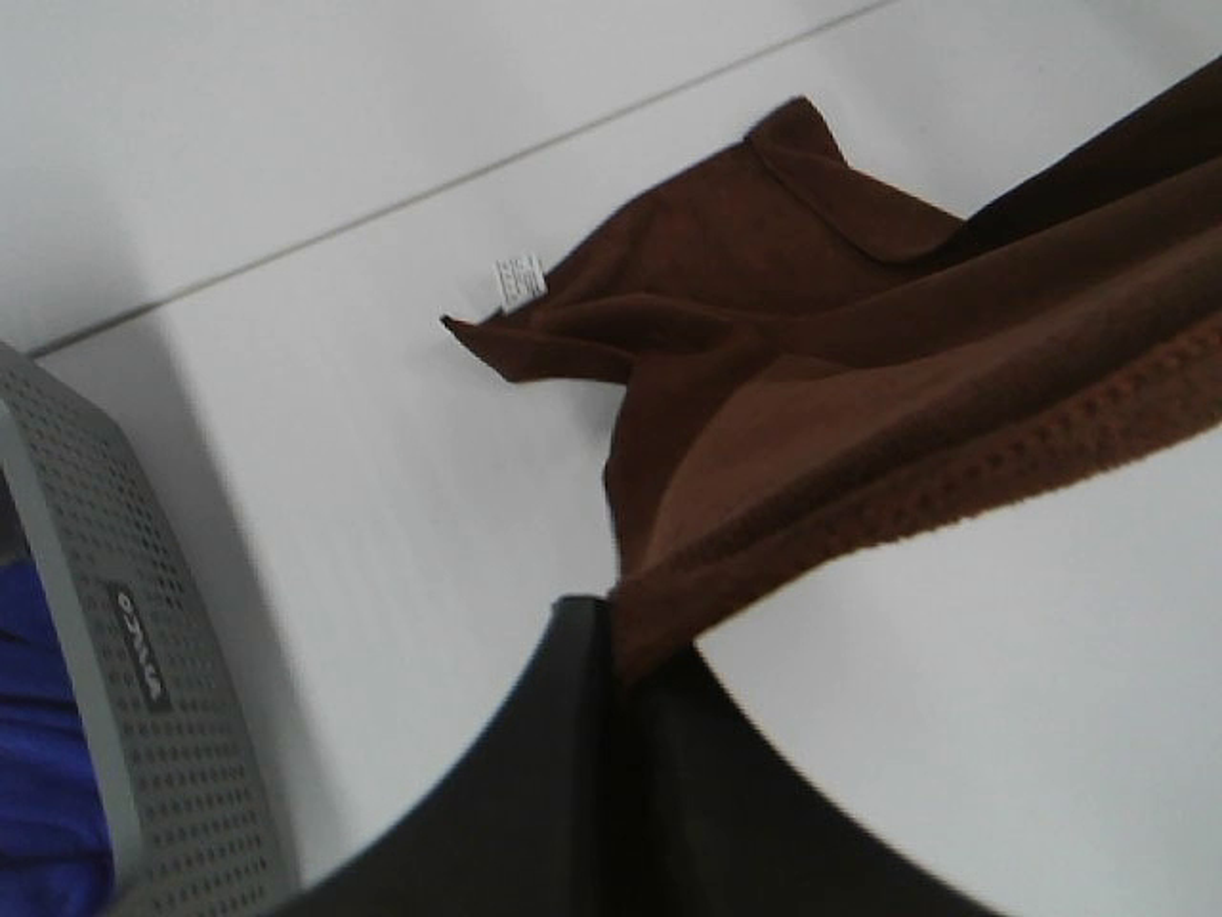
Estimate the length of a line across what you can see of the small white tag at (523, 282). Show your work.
Actual span ≈ 2.6 cm
Endpoints: (499, 287), (544, 279)
Span in the image = √((544 - 499)² + (287 - 279)²) = 46 px
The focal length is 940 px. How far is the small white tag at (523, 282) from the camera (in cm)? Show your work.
Depth = focal length × actual span / span in the image = 940 × 2.6 / 46 = 53.1 cm
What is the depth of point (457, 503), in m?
0.499
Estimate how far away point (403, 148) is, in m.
0.567
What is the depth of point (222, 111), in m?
0.577
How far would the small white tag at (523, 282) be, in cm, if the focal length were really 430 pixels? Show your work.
Depth = focal length × actual span / span in the image = 430 × 2.6 / 46 = 24.3 cm
